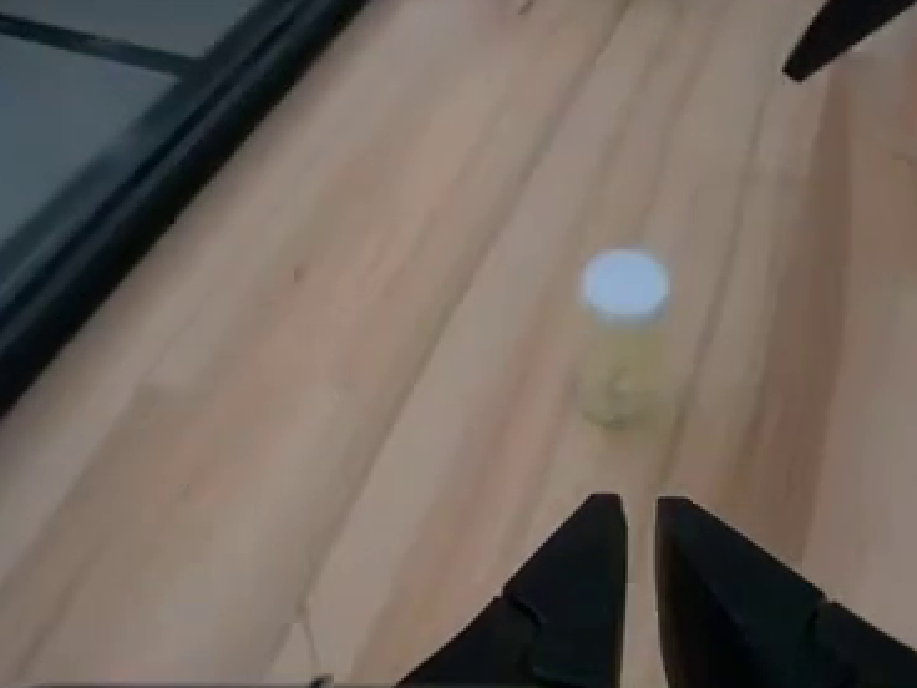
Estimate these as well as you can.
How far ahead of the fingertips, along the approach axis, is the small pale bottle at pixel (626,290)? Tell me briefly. 6 in.
